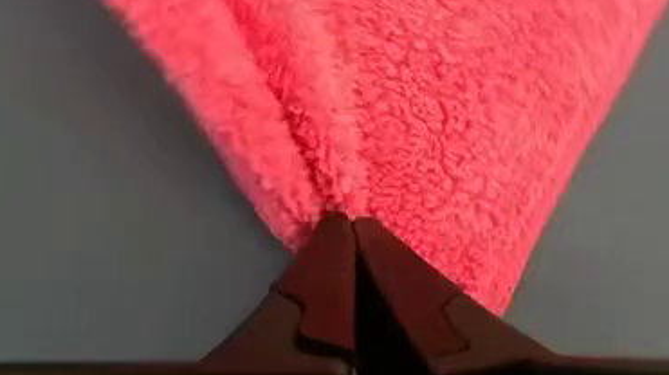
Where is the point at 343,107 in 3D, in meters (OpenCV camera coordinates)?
(0.002, -0.016, 0.112)

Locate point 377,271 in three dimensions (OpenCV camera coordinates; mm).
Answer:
(6, 11, 83)

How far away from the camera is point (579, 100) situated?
0.125 meters

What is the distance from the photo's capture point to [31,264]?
0.095m

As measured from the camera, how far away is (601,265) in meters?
0.125

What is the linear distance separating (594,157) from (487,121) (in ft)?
0.079

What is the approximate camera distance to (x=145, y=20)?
101mm

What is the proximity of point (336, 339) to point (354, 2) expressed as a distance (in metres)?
0.071

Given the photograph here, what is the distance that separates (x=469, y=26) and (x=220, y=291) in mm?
72

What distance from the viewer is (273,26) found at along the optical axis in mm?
108

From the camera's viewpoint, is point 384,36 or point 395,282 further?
point 384,36

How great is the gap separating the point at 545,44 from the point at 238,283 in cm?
7.9

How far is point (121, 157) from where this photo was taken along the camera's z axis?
0.327ft

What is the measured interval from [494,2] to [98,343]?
0.328 feet

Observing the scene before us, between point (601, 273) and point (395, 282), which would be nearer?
point (395, 282)

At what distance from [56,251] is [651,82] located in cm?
12.4

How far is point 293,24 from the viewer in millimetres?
109

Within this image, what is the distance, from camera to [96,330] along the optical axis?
0.322 feet

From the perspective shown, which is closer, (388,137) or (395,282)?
(395,282)

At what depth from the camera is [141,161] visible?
0.331 ft

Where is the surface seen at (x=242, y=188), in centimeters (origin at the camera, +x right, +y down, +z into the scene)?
(-1.7, 0.0, 10.6)
